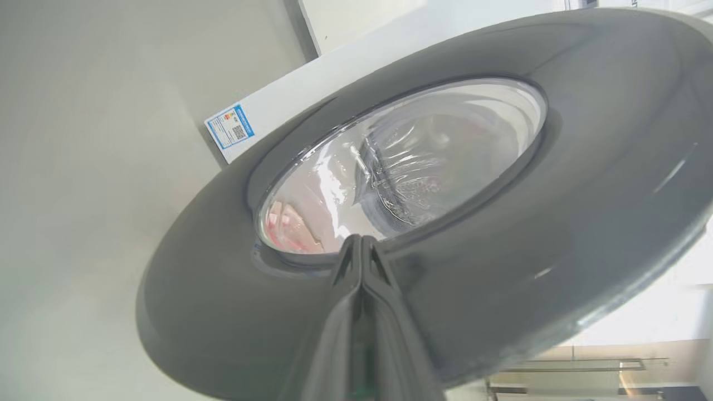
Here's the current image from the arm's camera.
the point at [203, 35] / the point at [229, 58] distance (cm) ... 8.1
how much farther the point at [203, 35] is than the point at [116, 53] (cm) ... 18.2
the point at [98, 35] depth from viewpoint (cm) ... 42.1
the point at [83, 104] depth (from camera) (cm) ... 39.0
